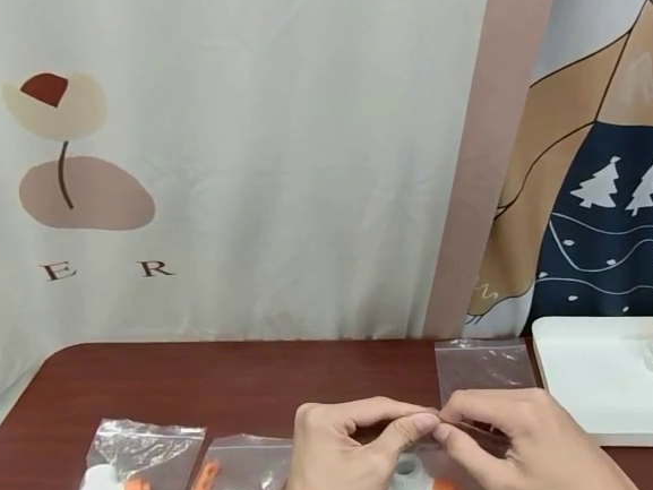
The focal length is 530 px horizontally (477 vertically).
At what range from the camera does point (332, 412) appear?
36.9 centimetres

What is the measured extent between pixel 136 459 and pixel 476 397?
1.399 feet

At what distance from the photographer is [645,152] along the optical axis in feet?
1.764

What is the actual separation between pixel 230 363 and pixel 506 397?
460 millimetres

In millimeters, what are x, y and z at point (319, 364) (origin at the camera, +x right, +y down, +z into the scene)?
(-9, 178, 716)

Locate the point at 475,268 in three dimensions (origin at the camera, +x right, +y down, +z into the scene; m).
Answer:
(0.178, 0.031, 0.626)

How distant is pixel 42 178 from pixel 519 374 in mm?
611

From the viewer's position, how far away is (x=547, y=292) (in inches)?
26.43

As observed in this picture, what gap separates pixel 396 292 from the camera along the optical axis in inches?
26.33

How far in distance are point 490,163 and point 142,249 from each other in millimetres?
418

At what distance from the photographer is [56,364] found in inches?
30.13

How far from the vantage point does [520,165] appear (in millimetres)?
549

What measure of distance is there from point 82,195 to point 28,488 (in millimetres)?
358

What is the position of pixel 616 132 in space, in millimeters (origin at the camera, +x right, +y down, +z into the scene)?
(291, -124, 516)

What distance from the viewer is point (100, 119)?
545 millimetres

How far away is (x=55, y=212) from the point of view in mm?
622

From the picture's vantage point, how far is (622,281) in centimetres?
64.7

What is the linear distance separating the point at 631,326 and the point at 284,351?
46.4 centimetres
